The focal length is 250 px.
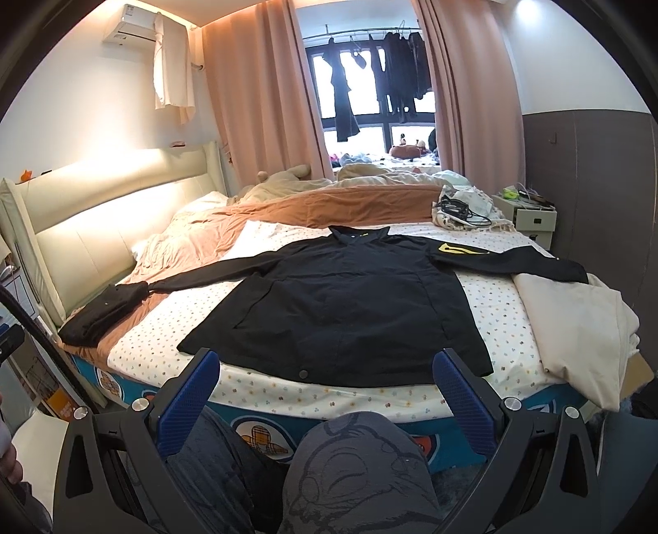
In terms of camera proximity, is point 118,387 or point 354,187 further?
point 354,187

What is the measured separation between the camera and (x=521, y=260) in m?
0.50

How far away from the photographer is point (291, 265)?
735mm

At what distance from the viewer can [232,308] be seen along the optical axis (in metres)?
0.53

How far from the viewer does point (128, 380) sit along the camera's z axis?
0.40 metres

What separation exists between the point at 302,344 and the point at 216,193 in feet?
5.84

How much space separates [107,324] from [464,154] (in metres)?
2.17

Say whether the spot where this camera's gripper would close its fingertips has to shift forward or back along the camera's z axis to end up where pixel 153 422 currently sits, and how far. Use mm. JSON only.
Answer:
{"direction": "back", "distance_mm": 69}

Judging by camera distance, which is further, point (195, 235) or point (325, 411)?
point (195, 235)

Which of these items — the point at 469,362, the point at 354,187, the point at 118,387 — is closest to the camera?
the point at 469,362

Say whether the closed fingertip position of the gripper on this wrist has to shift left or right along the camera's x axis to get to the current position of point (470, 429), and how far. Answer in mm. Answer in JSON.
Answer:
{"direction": "right", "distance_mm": 53}

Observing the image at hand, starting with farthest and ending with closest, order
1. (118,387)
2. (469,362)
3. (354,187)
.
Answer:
1. (354,187)
2. (118,387)
3. (469,362)

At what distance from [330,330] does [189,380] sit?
14.07 inches

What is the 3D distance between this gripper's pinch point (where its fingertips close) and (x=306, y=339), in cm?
29.4

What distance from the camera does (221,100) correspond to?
1624 mm

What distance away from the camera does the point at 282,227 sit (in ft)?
3.74

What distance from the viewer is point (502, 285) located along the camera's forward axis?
46.8cm

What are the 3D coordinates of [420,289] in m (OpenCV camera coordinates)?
(0.196, 0.020, 0.504)

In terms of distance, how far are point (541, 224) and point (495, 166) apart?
584mm

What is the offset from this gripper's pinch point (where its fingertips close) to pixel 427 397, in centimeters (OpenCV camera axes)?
(13.3, 11.7, 16.6)

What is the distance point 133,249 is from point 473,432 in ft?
4.58

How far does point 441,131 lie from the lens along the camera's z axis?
1.54 metres

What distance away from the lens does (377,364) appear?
13.67 inches

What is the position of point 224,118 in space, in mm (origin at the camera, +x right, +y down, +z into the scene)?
(-803, -1300, 1702)

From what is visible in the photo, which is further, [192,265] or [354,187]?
[354,187]

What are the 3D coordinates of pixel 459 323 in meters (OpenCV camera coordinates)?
(0.220, 0.072, 0.382)

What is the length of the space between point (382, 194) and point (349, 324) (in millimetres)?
912
